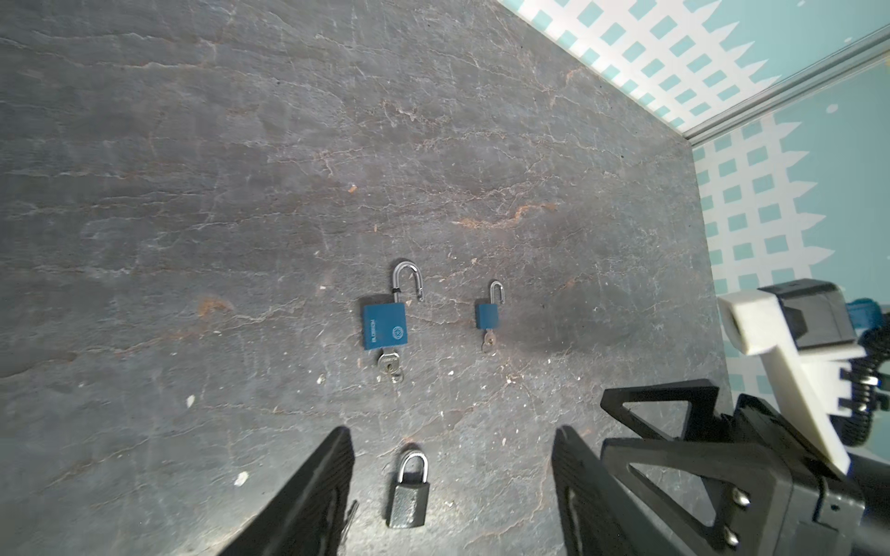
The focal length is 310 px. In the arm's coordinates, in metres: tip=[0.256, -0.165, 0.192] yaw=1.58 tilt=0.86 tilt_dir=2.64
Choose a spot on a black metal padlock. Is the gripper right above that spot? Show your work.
Black metal padlock: at (412, 493)
Spot straight below the gripper: (332, 392)
Error right in the picture ≈ 0.065 m
Error up in the picture ≈ -0.075 m
Picture right, in the arm's axes = (cos(yaw), sin(yaw)) = (cos(1.58), sin(1.58)) = (-0.009, 1.000)
Picture up, in the arm's axes = (-sin(yaw), cos(yaw)) = (-1.000, -0.009)
Move = error right × picture right + error up × picture up = 0.065 × (-0.009, 1.000) + (-0.075) × (-1.000, -0.009) = (0.074, 0.066) m
Goal = tip + move = (0.256, -0.165) + (0.074, 0.066) = (0.330, -0.099) m
Distance to move = √(0.074² + 0.066²) = 0.099 m
Lined up (within 0.02 m)? 0.099 ≥ 0.02, so no
